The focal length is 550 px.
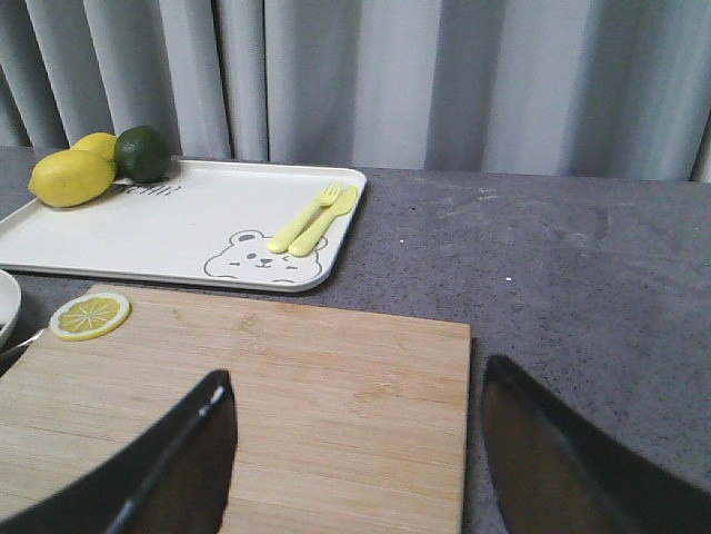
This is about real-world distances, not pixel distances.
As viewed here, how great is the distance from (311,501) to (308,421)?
5.5 centimetres

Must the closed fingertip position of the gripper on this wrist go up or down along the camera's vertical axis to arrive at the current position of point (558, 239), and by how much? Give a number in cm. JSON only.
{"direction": "up", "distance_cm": 4.7}

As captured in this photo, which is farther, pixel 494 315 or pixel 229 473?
pixel 494 315

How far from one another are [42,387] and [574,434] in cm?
38.6

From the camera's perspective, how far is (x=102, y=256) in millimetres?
548

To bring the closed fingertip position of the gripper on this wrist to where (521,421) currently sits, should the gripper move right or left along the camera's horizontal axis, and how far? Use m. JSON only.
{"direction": "right", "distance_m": 0.025}

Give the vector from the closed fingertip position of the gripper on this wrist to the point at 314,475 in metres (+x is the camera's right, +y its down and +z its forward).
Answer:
(-0.024, 0.093, 0.194)

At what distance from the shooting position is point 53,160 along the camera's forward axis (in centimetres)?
62.2

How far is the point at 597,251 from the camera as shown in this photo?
1.765 ft

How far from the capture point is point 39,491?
12.12 inches

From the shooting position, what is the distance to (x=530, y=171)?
0.725 m

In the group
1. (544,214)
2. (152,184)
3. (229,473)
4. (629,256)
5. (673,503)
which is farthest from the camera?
(152,184)

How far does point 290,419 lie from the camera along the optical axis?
346 mm

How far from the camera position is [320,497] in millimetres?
299

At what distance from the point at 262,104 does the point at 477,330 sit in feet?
1.500

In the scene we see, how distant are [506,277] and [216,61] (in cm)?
47.6

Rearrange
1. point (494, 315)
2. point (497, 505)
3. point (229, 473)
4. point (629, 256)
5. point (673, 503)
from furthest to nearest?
1. point (629, 256)
2. point (494, 315)
3. point (497, 505)
4. point (229, 473)
5. point (673, 503)

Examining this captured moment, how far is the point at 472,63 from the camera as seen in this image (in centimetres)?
67.8

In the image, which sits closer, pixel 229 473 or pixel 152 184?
pixel 229 473

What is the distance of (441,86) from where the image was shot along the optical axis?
27.13 inches

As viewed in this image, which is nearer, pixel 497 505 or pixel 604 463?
pixel 604 463

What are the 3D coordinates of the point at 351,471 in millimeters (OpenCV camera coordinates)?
(0, 123, 312)

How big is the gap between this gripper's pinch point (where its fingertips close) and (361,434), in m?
0.231

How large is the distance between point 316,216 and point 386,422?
0.307m

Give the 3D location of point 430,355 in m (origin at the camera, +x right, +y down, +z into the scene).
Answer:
(0.056, 0.072, 0.392)

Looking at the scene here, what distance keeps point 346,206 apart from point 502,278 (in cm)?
20.1

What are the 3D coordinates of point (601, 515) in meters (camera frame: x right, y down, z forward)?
(0.028, 0.030, 0.062)
